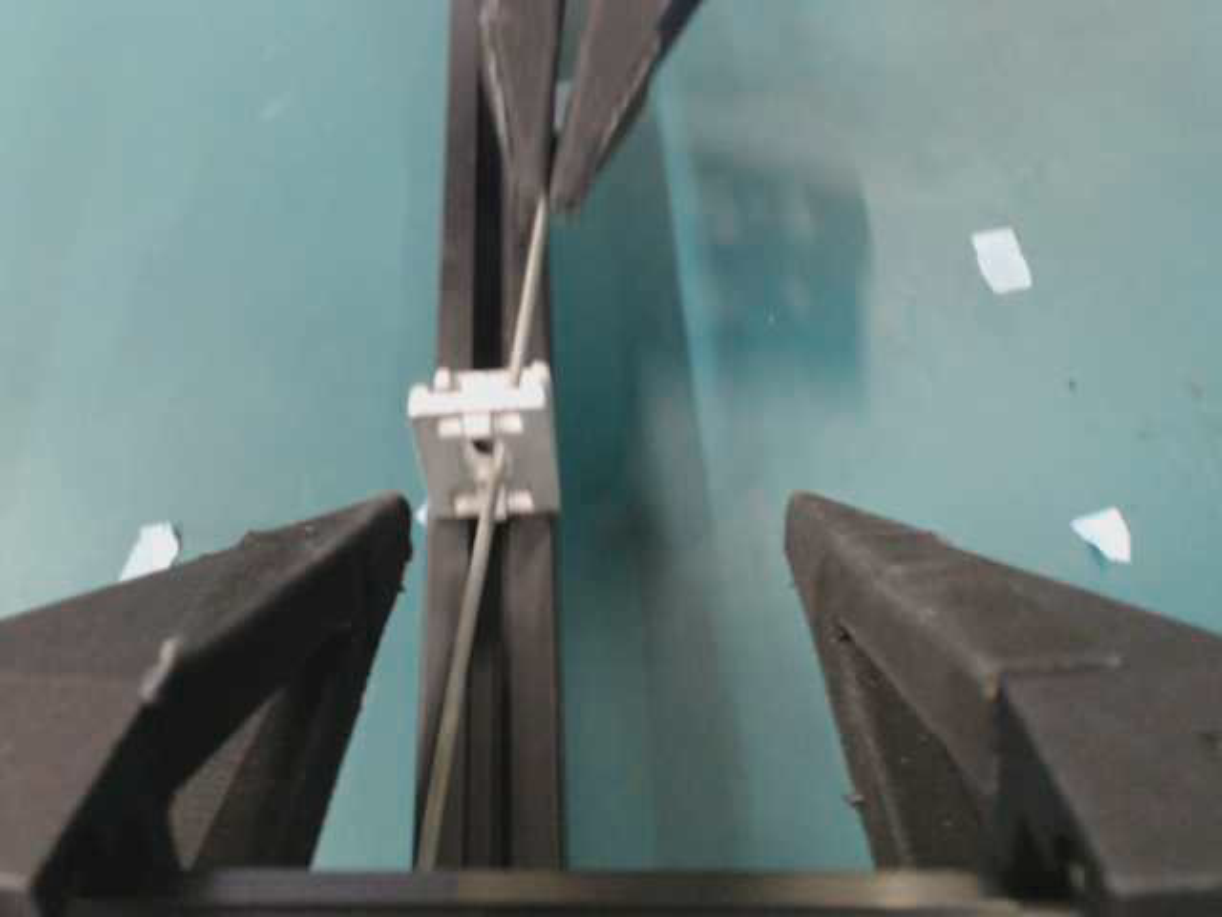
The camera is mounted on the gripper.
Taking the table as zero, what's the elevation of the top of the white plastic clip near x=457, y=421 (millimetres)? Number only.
64
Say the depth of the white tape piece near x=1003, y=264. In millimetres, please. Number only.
268
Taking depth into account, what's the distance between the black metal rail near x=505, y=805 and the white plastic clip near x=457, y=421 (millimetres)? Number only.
53
